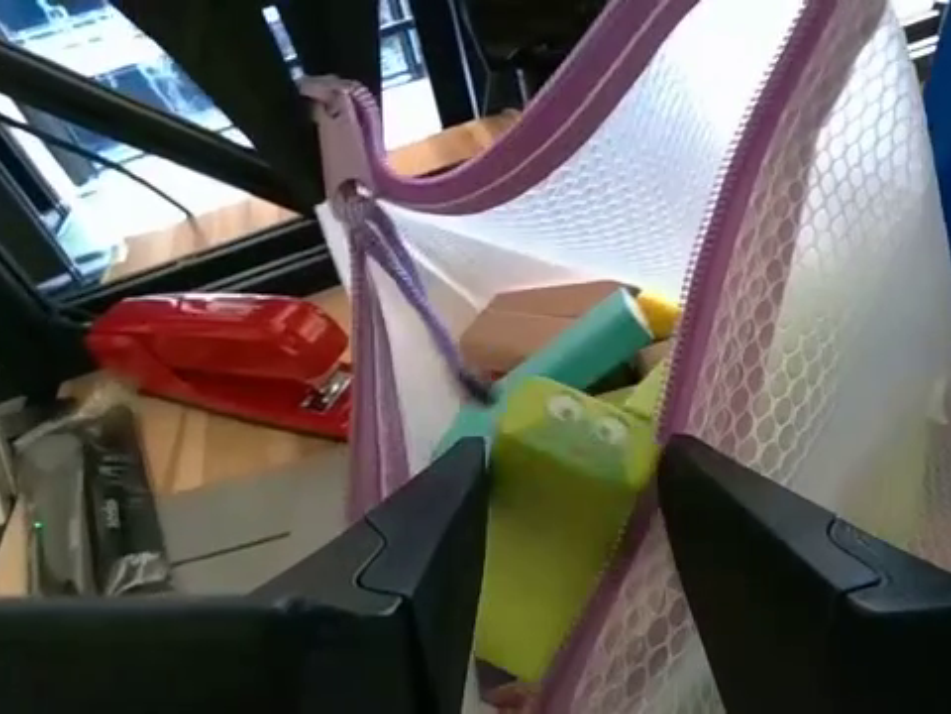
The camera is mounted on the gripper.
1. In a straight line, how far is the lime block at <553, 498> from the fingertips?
0.3 in.
